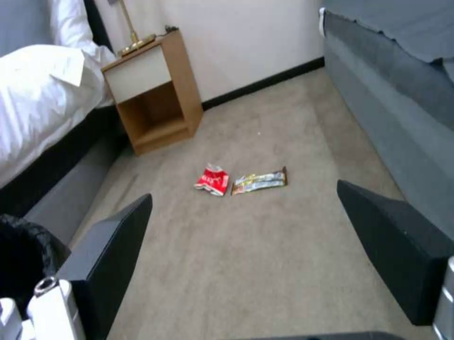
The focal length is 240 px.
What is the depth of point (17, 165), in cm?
84.4
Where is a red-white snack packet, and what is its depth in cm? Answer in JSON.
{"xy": [213, 181], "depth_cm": 95.0}
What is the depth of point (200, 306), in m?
0.587
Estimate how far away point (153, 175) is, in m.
1.217
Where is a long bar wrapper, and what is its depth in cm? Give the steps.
Location: (249, 183)
Edge pixels: (232, 188), (286, 175)
Apparent span = √((286 - 232)² + (188 - 175)²) = 56 px
True span ≈ 20.2 cm
Distance from the camera = focal length · true span / apparent span = 240 · 20.2 / 56 = 86.6 cm
